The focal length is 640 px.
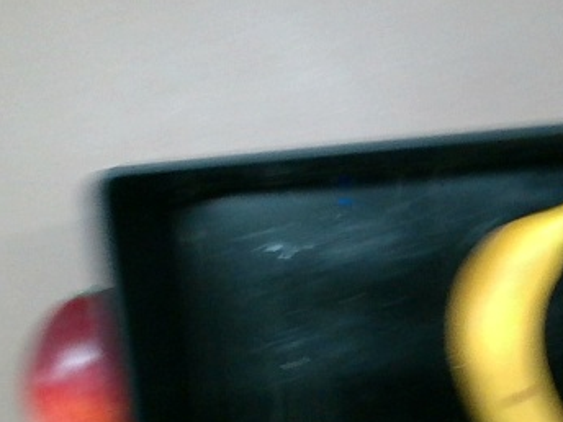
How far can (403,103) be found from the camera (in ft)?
1.13

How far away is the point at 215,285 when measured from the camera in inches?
14.19

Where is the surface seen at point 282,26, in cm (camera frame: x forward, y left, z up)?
(34.9, -0.1, 9.8)

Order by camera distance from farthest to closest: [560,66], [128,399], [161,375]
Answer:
[560,66] → [161,375] → [128,399]

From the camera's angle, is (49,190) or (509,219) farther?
(49,190)

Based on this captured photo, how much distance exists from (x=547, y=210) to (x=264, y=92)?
6.56 inches

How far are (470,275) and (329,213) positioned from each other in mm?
83

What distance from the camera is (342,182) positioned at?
348mm

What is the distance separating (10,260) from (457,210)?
257mm

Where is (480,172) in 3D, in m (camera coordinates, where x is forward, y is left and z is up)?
(0.340, -0.108, 0.021)

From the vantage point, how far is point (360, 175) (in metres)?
0.34

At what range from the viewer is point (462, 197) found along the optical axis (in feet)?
1.12

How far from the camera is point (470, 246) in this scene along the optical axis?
344mm

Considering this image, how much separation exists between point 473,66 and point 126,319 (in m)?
0.22

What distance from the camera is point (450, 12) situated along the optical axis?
13.35 inches

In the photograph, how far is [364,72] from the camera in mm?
346

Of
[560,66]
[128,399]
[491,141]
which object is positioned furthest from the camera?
[560,66]

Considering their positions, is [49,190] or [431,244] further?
[49,190]

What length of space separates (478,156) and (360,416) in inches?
6.44

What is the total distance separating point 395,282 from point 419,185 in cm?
5.5

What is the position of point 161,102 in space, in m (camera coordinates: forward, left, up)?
(0.360, 0.066, 0.059)

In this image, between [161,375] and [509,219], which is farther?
[509,219]

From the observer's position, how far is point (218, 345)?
363 mm
